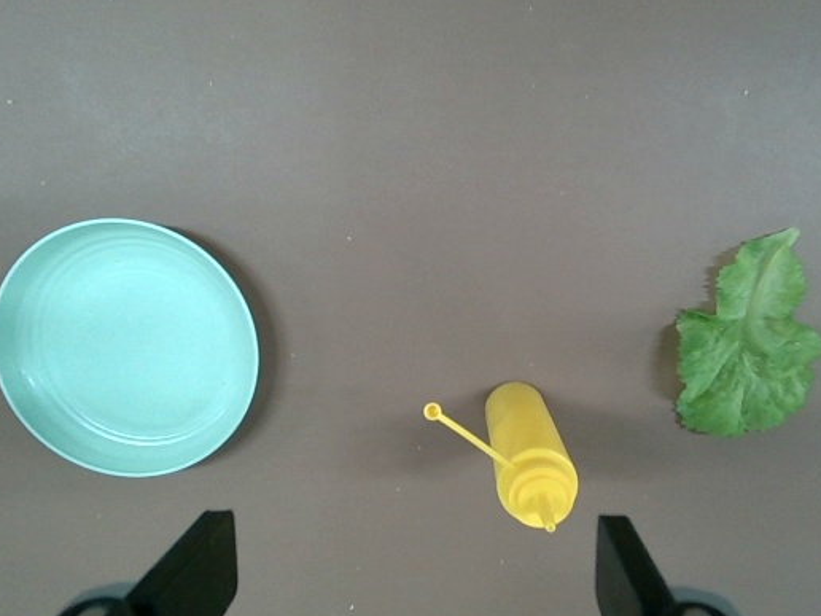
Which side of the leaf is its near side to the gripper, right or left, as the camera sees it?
left
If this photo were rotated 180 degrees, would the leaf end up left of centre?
yes
